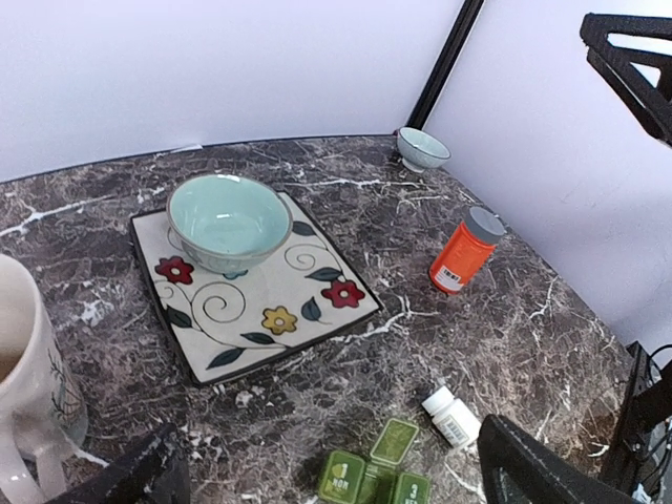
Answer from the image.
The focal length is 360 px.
**If I flick the white bottle at x=454, y=419 sideways toward whichever left-or-right border of the image is farthest, does it go right or left?**
left

**From the camera's view, to sweep the white bottle at x=454, y=419 away from the gripper, do you sweep to the left?**
no

